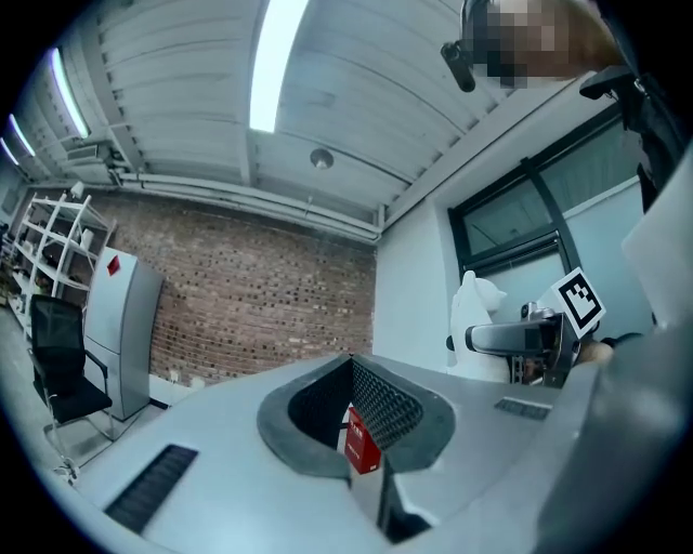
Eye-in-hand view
Operator: From the camera's viewpoint, is the spot at pixel column 322, row 133 closer in than the spot at pixel column 305, row 240? (yes/no)
Robot: Yes.
Operator: The spot at pixel column 334, row 278 — depth?
Robot: 2.07 meters.
Operator: Depth-wise, how much farther is the spot at pixel column 285, row 264 than the spot at pixel column 295, row 154?
Robot: 0.45 meters.
Operator: Tell me the distance between the camera and the spot at pixel column 313, row 224.
Robot: 2.01 meters.
Operator: What's the distance from my viewpoint to the spot at pixel column 353, row 227?
Robot: 2.01 meters.
Operator: For the log: distance between the spot at pixel column 353, row 227 and the spot at pixel column 322, row 133?
Robot: 1.11 meters.
Operator: Give the 3D distance separating the spot at pixel column 334, row 278 and the spot at pixel column 313, row 224.
Robot: 0.74 meters.
Operator: What is the true 3D distance from the spot at pixel column 295, row 154 to the spot at pixel column 285, row 264?
Robot: 1.23 meters.
